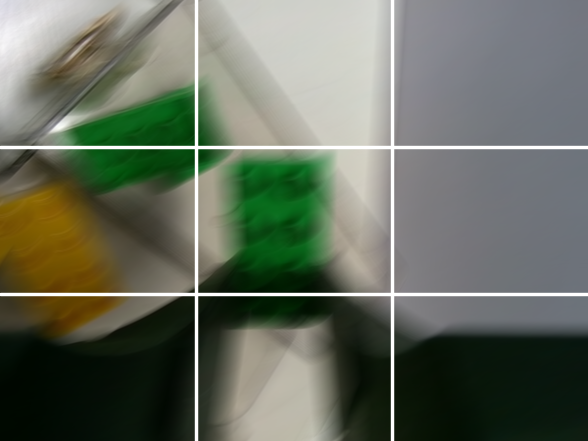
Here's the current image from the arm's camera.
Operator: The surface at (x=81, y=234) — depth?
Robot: 15.7 centimetres
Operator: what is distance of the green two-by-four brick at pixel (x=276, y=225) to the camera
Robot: 12.7 centimetres
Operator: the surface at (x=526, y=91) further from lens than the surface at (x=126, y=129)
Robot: yep
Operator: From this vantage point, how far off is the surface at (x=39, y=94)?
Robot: 15.5 centimetres
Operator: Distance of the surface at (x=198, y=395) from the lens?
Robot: 8.2 centimetres
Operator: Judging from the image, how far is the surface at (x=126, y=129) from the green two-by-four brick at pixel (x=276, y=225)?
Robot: 8.5 centimetres
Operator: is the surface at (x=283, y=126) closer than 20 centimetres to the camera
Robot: yep
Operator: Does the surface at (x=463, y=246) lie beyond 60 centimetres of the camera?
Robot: nope
